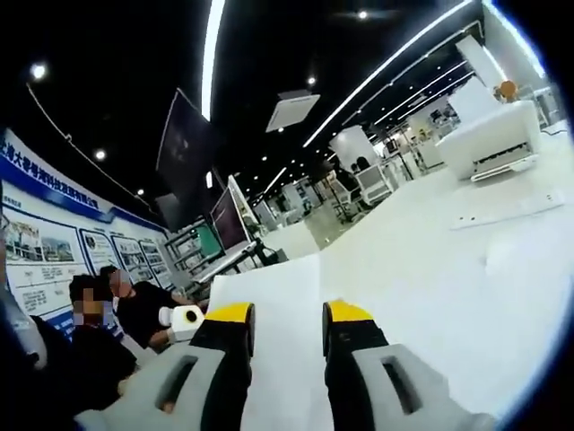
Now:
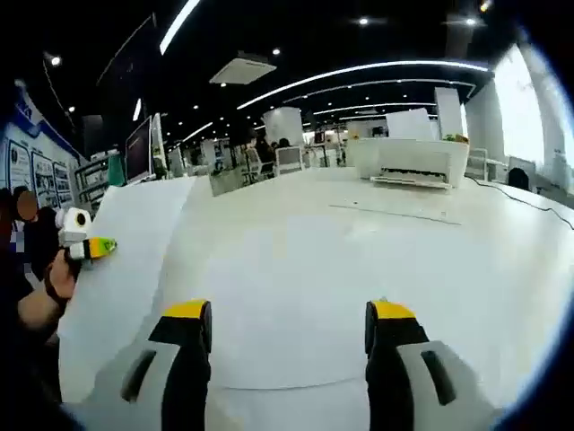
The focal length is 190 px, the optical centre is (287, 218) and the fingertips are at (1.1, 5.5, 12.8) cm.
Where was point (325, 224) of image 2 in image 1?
[456, 260]
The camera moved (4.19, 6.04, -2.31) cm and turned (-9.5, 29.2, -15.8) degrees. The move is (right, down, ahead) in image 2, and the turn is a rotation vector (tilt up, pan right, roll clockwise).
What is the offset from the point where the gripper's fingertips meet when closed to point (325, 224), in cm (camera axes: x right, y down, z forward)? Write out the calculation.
Match in image 1: (456, 260)
Lens distortion: too large to triangulate
Depth ~ 32.4 cm
Right of the camera = (x - centre x) * depth / focal length = (325 - 287) * 32.4 / 190 = 6.5 cm
Down from the camera = (y - centre y) * depth / focal length = (224 - 218) * 32.4 / 190 = 1.0 cm
Offset = (right, down, depth) - fingertips = (6.5, 1.0, 32.4) - (1.1, 5.5, 12.8) = (5.4, -4.5, 19.6) cm
Between the fingers? no
